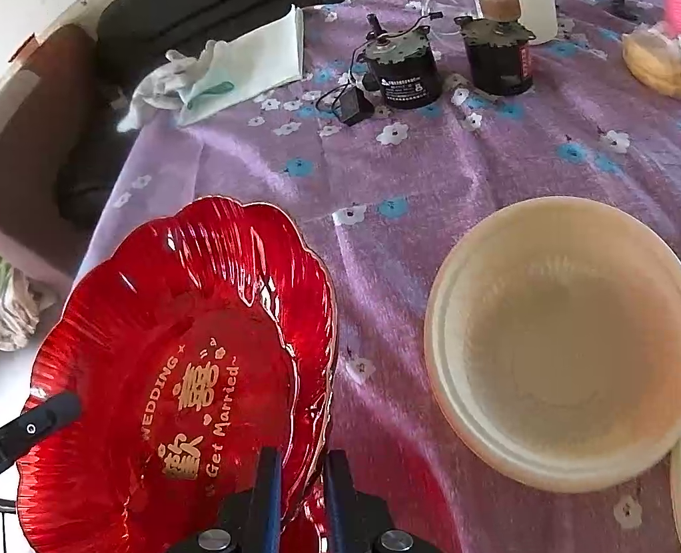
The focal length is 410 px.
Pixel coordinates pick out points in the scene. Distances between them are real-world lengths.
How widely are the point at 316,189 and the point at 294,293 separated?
17.1 centimetres

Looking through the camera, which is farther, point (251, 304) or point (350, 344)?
point (350, 344)

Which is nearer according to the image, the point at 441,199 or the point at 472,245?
the point at 472,245

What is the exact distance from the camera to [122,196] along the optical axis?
44.3 centimetres

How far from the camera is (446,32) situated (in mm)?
340

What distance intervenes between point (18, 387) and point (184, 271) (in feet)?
6.831

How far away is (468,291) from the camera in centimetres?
21.0

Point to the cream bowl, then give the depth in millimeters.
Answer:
(566, 340), 206 millimeters

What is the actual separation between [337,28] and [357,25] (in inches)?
1.16

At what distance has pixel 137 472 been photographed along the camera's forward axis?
0.178m

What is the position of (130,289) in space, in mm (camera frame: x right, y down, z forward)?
(-124, 4, 222)

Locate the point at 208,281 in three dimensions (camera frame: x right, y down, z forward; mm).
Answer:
(-71, 1, 213)

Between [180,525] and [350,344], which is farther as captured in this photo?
[350,344]

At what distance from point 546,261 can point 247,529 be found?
0.676 ft

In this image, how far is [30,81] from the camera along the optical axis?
1.030m

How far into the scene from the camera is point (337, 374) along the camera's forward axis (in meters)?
0.242

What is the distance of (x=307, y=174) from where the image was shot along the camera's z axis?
341mm

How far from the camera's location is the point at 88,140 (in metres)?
1.223
